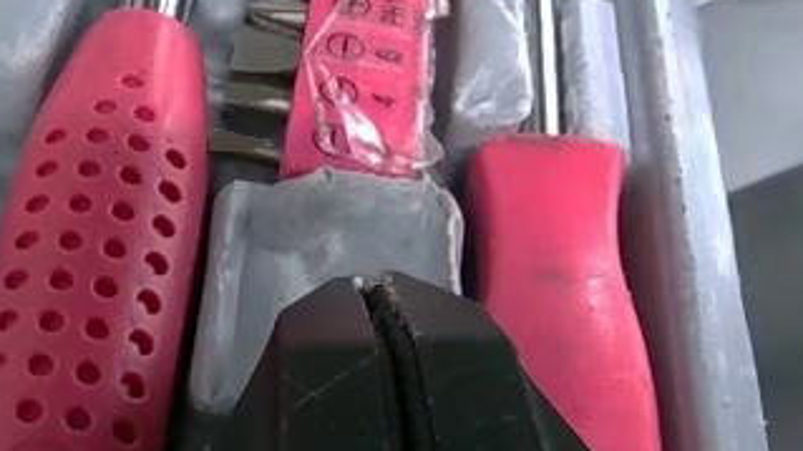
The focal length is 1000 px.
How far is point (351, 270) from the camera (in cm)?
11.0
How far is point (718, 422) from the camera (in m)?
0.106
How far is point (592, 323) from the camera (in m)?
0.110
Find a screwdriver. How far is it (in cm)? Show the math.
Location: (544, 185)
Opposite edges: (470, 167), (618, 148)
Span in the image = sqrt((618 - 470)^2 + (167 - 148)^2) = 149 px
Actual span ≈ 1.9 cm
Distance from the camera = focal length * actual span / span in the image = 1000 * 1.9 / 149 = 12.8 cm
